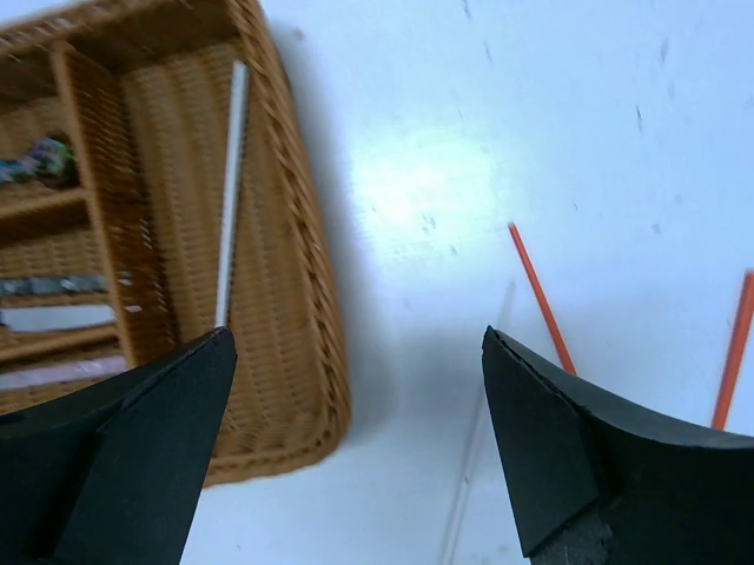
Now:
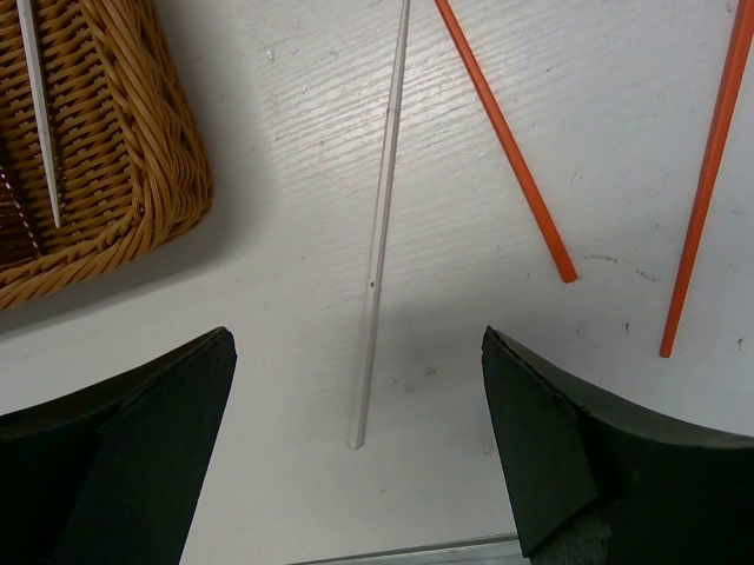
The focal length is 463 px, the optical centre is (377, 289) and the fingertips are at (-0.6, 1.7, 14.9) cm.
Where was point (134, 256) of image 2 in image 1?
[318, 447]
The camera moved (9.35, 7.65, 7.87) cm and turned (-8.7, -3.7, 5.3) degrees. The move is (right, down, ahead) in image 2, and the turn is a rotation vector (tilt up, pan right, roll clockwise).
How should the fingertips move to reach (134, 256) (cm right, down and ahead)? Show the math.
In image 1: (318, 447)
Lens distortion: small
Corrected for the turn = (318, 447) rotated by (8.7, 3.7, -5.3) degrees = (361, 374)
Parallax in x = 361 − 134 = 227 px
Pixels from centre = 361 − 377 = -16 px
Depth = (focal length × move right − pixels from centre × move ahead) / parallax = (463 × 9.35 − (-16) × 7.87) / 227 = (4329.05 − (-125.92)) / 227 = 4454.97 / 227 = 19.6 cm
Right of the camera = (x − centre x) × depth / focal length = (134 − 377) × 19.6 / 463 = -10.3 cm
Down from the camera = (y − centre y) × depth / focal length = (256 − 289) × 19.6 / 463 = -1.4 cm
Offset = (right, down, depth) − fingertips = (-10.3, -1.4, 19.6) − (-0.6, 1.7, 14.9) = (-9.7, -3.1, 4.7) cm
Would closing now pinch that exact spot? no
